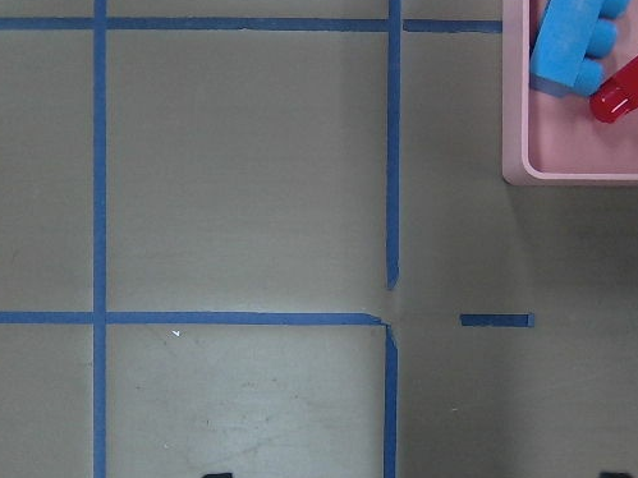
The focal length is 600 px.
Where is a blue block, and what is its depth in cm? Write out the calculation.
Position in the image: (577, 33)
Edge pixels: (542, 17), (616, 42)
Apparent size = sqrt((616 - 542)^2 + (42 - 17)^2) = 78 px
True size ≈ 6.1 cm
Distance from the camera = focal length * true size / apparent size = 600 * 6.1 / 78 = 46.9 cm
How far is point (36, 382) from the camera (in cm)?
48.4
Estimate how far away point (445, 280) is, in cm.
48.4
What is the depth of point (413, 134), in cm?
47.9
